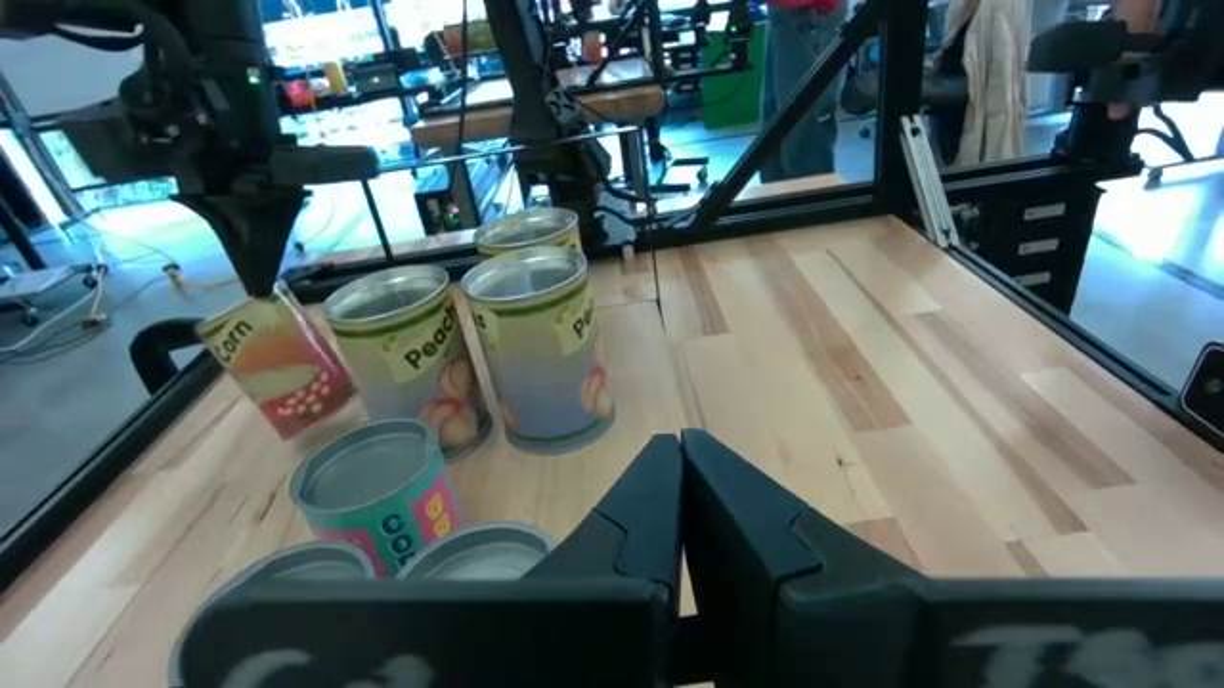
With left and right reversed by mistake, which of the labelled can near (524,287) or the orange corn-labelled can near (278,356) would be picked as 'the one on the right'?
the orange corn-labelled can
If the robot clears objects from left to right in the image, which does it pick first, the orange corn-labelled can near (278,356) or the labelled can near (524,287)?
the orange corn-labelled can
